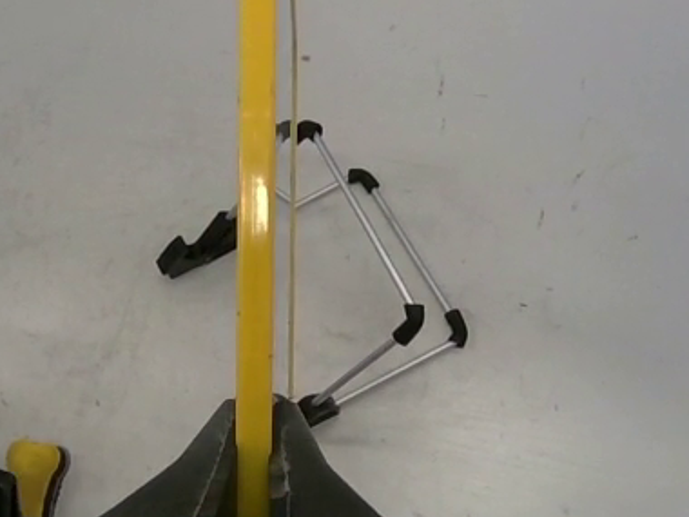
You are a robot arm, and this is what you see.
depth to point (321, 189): 22 in
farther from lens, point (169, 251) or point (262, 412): point (169, 251)
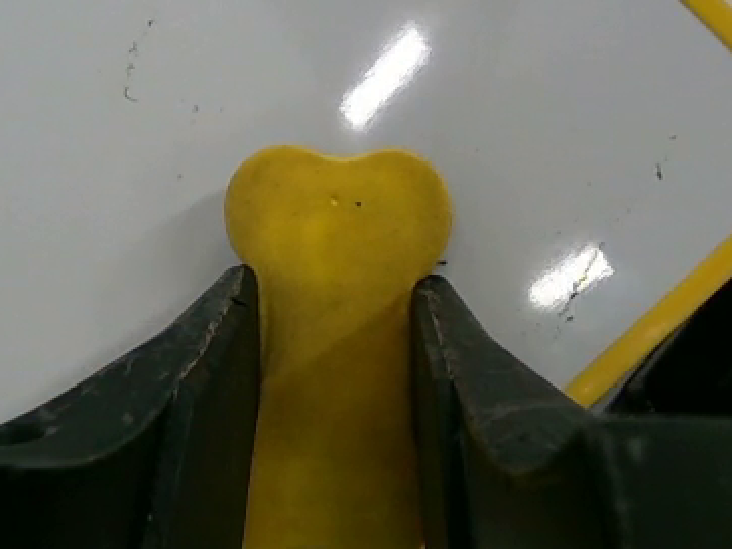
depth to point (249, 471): 6 in
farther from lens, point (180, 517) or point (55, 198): point (55, 198)
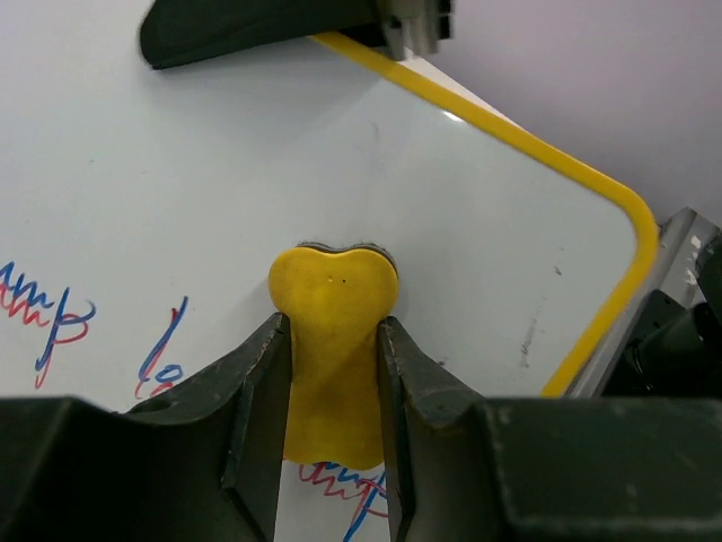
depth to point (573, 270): 5 in
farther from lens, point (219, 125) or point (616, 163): point (616, 163)
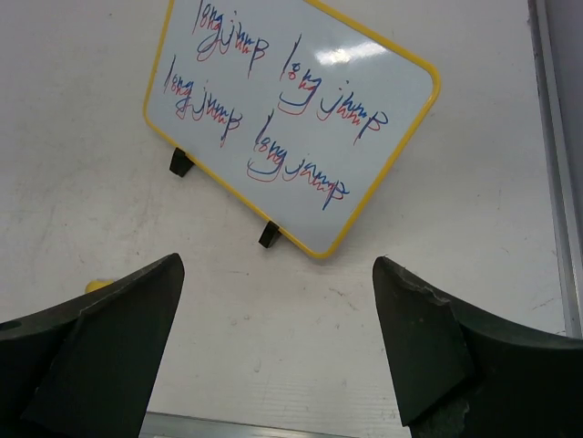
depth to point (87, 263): 17 in
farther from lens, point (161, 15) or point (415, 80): point (161, 15)
